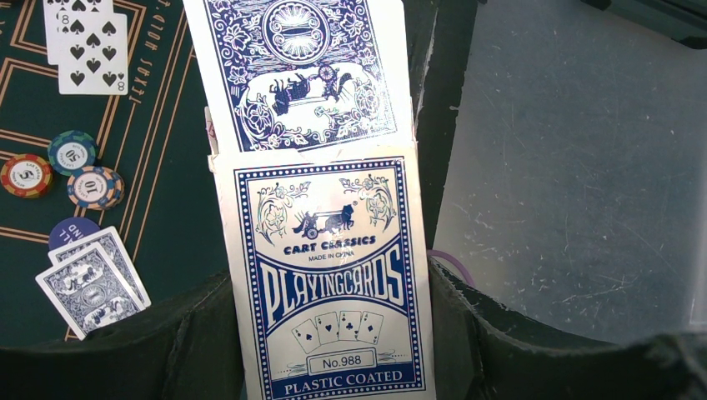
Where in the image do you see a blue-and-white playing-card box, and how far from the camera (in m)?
(329, 251), 0.114 m

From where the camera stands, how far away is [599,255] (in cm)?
44.9

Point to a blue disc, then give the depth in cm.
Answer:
(73,232), 34.7 cm

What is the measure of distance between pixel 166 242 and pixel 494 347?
374mm

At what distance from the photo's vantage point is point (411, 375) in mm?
118

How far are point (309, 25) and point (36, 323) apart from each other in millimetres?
407

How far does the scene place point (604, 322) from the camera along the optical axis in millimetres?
443

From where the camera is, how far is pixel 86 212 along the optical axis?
1.160ft

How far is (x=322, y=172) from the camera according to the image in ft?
0.372

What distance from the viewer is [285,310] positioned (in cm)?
11.2

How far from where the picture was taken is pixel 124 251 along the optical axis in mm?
354

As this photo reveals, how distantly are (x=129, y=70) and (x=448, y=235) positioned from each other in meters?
0.390

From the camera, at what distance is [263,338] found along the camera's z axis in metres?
0.111

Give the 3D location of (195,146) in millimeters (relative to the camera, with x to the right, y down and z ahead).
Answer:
(-173, -60, 378)

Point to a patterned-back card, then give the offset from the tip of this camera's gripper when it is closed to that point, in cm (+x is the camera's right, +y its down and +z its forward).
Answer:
(301, 75), offset (-1.0, -6.5, -3.4)

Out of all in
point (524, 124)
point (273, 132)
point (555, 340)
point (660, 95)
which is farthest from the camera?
point (660, 95)

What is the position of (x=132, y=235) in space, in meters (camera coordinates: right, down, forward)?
(-0.230, 0.033, 0.360)

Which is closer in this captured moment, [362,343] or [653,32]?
[362,343]

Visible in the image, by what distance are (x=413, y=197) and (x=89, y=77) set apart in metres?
0.403

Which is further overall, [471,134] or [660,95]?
[660,95]
